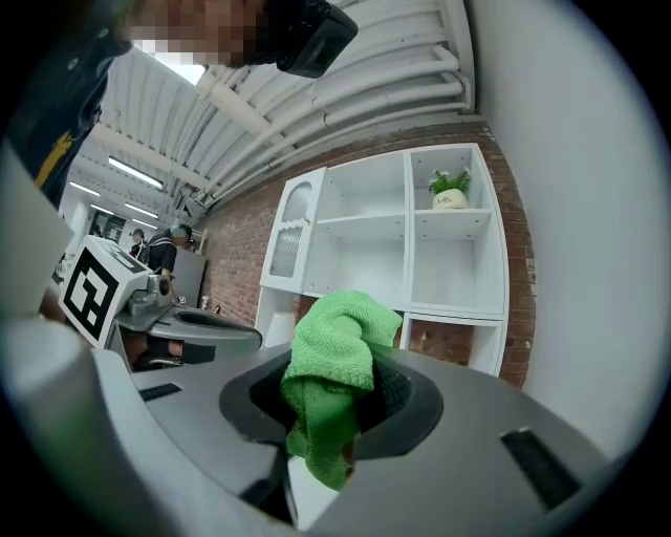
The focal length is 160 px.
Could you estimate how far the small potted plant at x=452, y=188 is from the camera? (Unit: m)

0.447 meters or so.

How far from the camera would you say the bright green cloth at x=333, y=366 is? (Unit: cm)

Approximately 7.4 centimeters.

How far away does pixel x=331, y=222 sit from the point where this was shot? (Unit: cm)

66.9 centimeters.

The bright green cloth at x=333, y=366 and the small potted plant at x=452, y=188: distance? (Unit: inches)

Close to 24.9 inches.

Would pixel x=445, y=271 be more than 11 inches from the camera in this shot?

yes

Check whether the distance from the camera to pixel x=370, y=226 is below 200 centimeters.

yes

